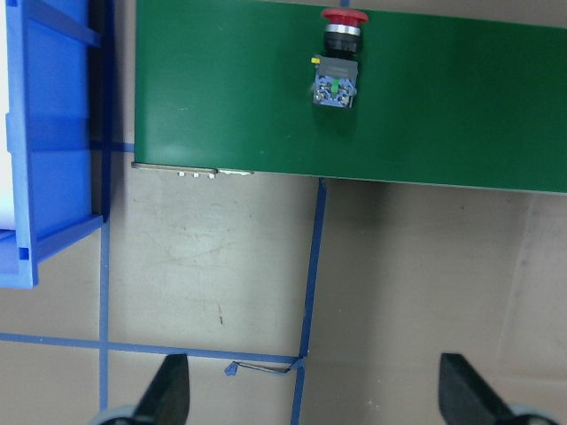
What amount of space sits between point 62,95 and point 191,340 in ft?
0.986

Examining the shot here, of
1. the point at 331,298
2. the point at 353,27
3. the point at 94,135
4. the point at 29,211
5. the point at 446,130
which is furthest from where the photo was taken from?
the point at 331,298

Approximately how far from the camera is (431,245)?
47.4cm

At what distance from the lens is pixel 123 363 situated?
1.635ft

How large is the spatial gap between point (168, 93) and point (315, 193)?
187 mm

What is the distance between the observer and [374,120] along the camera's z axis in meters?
0.377

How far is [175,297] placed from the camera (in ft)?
1.583

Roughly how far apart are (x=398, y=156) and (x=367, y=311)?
200 millimetres

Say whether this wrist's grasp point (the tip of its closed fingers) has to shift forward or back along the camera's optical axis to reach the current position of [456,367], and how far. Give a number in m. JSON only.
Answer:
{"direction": "back", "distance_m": 0.027}

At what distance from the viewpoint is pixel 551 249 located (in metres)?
0.477

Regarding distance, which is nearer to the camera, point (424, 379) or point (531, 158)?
point (531, 158)

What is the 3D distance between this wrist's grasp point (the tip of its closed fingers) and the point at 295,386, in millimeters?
380

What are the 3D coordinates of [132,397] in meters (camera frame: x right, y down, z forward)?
(-0.190, 0.227, 0.508)

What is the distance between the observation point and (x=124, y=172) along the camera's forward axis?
45.2cm

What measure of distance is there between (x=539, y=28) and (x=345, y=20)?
0.175 m

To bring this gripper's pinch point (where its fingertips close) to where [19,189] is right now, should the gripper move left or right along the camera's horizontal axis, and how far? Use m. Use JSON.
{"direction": "left", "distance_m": 0.218}

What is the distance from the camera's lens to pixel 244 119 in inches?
14.73

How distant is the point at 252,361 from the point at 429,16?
41.5 centimetres

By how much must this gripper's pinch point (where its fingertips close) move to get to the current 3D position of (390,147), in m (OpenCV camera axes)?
(0.084, -0.119, 0.221)

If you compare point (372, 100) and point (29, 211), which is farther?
point (372, 100)

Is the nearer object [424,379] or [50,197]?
[50,197]

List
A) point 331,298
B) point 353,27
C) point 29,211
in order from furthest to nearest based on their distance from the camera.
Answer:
point 331,298 → point 353,27 → point 29,211

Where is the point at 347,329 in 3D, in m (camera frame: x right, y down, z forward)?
(0.074, 0.139, 0.493)

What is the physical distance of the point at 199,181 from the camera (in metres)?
0.456

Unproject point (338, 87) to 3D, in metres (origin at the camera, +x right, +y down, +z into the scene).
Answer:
(0.046, -0.111, 0.360)

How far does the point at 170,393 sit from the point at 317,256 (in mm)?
360

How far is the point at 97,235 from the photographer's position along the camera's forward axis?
18.35 inches
